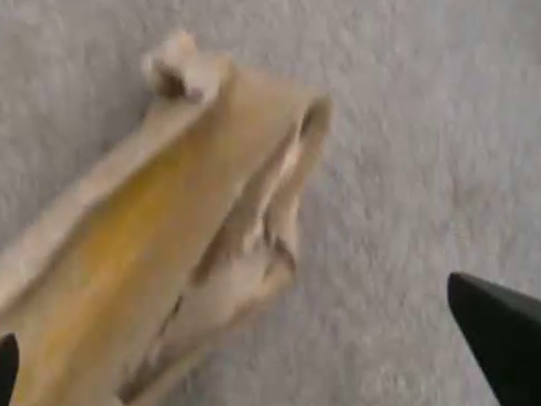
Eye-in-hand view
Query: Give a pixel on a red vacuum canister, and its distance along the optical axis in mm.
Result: Can't see any red vacuum canister.
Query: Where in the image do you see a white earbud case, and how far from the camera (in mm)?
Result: Not found.
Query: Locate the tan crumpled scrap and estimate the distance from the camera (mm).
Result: (130, 278), 146 millimeters
